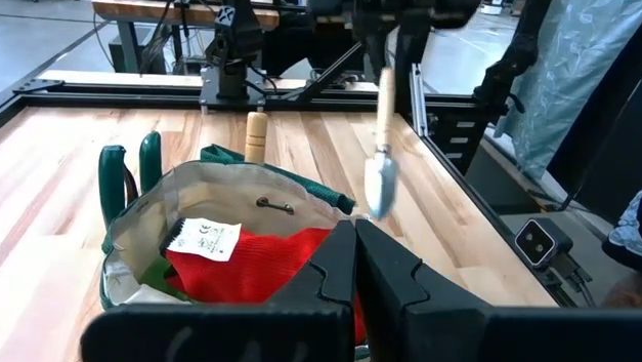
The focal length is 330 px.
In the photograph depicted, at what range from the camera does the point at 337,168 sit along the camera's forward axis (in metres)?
0.545

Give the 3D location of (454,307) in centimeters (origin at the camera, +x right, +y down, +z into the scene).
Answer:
(2.3, 2.1, 5.6)

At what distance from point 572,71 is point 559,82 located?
79mm

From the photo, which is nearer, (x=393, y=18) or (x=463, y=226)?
(x=393, y=18)

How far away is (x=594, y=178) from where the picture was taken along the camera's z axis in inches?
76.49

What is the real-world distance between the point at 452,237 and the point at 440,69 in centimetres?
324.9

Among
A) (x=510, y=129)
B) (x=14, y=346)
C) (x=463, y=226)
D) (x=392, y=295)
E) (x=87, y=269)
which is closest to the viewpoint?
(x=392, y=295)

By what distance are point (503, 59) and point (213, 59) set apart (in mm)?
603

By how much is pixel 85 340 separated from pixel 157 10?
1738mm

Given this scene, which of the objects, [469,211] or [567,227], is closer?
[469,211]

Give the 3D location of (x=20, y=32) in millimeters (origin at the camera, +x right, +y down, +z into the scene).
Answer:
(-2910, -1439, 3217)

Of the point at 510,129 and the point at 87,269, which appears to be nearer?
the point at 87,269

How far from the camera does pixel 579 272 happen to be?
366mm

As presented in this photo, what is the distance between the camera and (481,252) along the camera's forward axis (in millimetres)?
423

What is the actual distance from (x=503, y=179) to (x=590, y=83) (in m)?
0.816

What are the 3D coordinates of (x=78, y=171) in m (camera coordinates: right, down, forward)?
(-0.345, -0.013, 0.469)

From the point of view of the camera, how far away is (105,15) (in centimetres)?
141.5

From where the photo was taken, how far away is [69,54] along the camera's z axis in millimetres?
3010

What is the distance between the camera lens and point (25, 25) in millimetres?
3399

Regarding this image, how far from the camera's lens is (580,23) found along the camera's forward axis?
168.8 centimetres

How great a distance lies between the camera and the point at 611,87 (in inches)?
67.98

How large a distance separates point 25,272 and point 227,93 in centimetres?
43.9

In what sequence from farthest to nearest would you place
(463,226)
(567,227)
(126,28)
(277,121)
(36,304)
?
1. (567,227)
2. (126,28)
3. (277,121)
4. (463,226)
5. (36,304)
